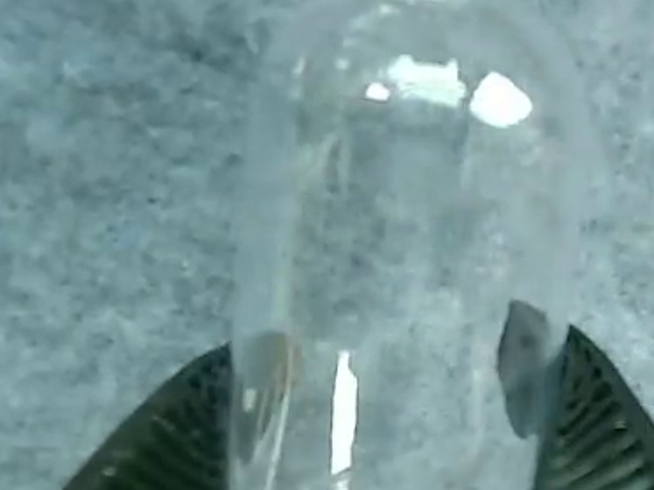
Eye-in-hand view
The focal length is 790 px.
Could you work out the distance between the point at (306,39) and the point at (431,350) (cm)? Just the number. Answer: 4.9
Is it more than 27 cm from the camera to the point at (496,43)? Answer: No.
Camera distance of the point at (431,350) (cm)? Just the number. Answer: 11.7
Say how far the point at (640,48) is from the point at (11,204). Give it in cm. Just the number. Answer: 9.6
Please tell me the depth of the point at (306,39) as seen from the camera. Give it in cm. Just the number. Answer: 11.1
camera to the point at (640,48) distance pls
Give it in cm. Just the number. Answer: 11.9
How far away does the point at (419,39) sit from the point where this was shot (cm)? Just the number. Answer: 10.7
